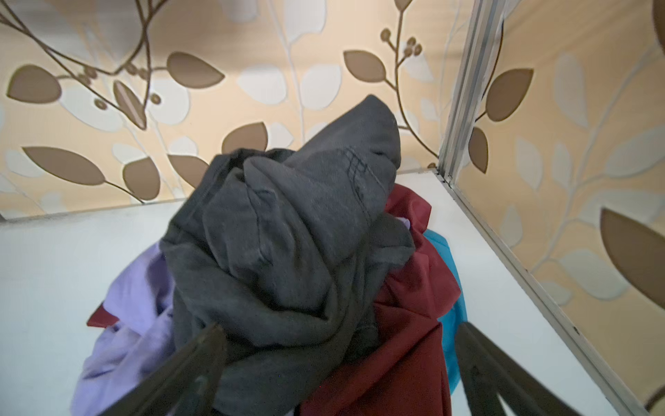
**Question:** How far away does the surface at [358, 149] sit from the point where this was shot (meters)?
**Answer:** 0.207 m

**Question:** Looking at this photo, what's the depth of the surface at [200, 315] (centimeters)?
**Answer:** 14.6 cm

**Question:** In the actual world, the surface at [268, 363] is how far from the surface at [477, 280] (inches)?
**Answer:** 11.1 in

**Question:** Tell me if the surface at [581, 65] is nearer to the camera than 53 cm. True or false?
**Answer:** true

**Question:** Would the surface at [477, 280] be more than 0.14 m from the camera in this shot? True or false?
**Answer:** true

